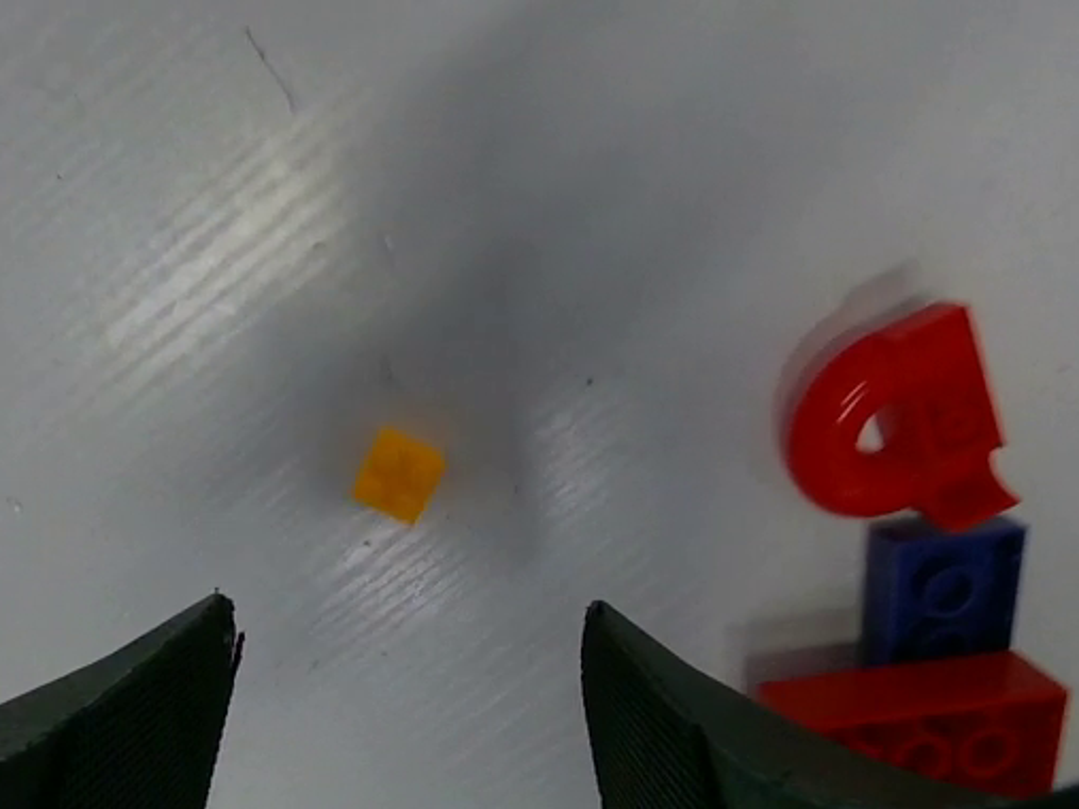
How far is the red brick seen at <920, 714> located from the red curved lego seen at <888, 416>?
a: 34.8 cm
b: 11.5 cm
c: 6.6 cm
d: 20.0 cm
Answer: c
What does the tiny orange lego seen at <401, 475> measure across?
Answer: 1.8 cm.
Give me the direct distance from the blue-purple brick seen at <945, 586> to the tiny orange lego seen at <401, 475>.
a: 13.2 cm
b: 20.2 cm
Answer: a
What depth does the camera see the red curved lego seen at <888, 416> at?
a: 18.1 cm
b: 12.8 cm
c: 9.0 cm
Answer: a
